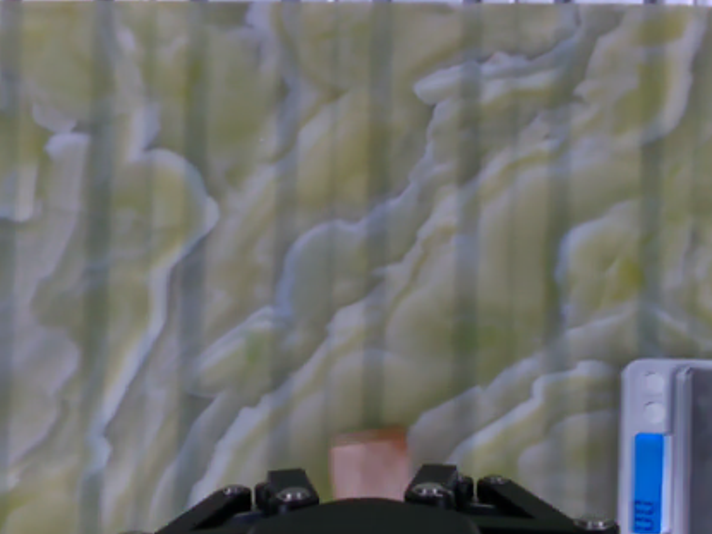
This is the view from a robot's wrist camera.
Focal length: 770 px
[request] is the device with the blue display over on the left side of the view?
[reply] no, it's on the right
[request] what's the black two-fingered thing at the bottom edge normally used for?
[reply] gripping and picking up objects
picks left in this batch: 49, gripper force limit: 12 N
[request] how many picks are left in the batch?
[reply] 49 picks
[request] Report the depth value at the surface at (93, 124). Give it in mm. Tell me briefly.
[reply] The surface at (93, 124) appears at a camera distance of 339 millimetres.
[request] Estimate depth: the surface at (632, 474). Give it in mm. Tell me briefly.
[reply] From the viewpoint of this photo, the surface at (632, 474) is 328 millimetres away.
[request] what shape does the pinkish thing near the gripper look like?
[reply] roughly square
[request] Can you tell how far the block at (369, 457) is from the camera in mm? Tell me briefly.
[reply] The range from the camera to the block at (369, 457) is 307 millimetres.
